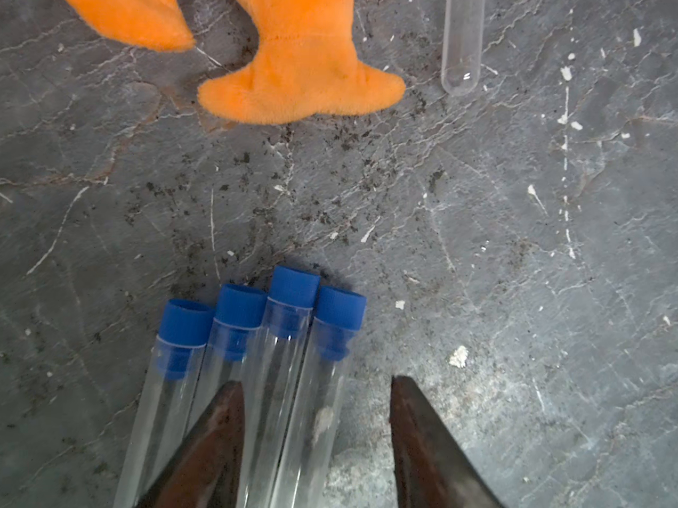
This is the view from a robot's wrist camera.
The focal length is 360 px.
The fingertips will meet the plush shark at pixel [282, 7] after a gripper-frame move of 11 millimetres to the left, 88 millimetres up and 63 millimetres forward.
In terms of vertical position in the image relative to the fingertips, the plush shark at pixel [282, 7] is further up.
